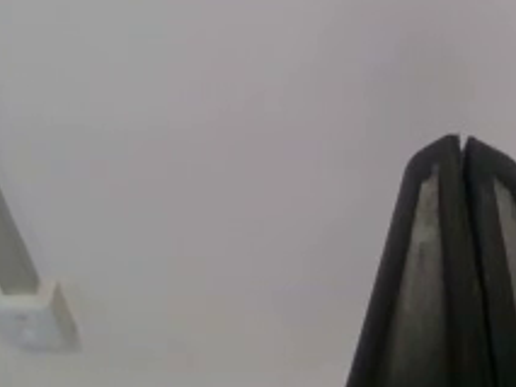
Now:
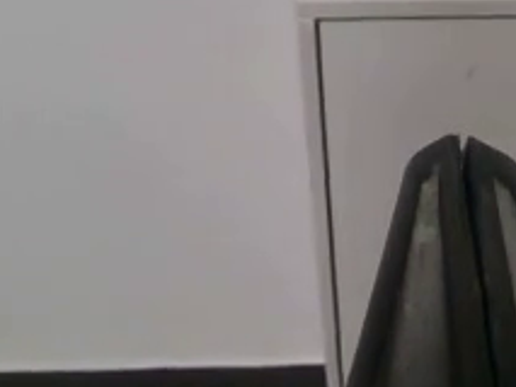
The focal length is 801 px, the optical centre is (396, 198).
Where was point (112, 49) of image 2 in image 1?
[365, 81]
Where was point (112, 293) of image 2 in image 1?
[308, 328]
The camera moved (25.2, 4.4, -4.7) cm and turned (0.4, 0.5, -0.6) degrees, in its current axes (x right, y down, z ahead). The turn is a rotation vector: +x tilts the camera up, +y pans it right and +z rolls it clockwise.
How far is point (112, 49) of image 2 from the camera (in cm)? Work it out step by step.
Same point in image 1: (365, 81)
Lens distortion: small
Without the rotation = (365, 81) rotated by (-0.4, -0.5, 0.6) degrees = (359, 86)
Shift in x = 359 - 112 = 247 px
Pixels from centre = 359 - 396 = -37 px
Depth = (focal length × move right - pixels from centre × move ahead) / shift = (801 × 25.2 - (-37) × (-4.7)) / 247 = (20185.2 - 173.9) / 247 = 20011.3 / 247 = 81.0 cm
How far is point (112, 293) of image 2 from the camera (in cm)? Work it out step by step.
Same point in image 1: (308, 328)
Lens distortion: small
Without the rotation = (308, 328) rotated by (-0.4, -0.5, 0.6) degrees = (299, 333)
Shift in x = 299 - 112 = 187 px
Pixels from centre = 299 - 396 = -97 px
Depth = (focal length × move right - pixels from centre × move ahead) / shift = (801 × 25.2 - (-97) × (-4.7)) / 187 = (20185.2 - 455.9) / 187 = 19729.3 / 187 = 105.5 cm
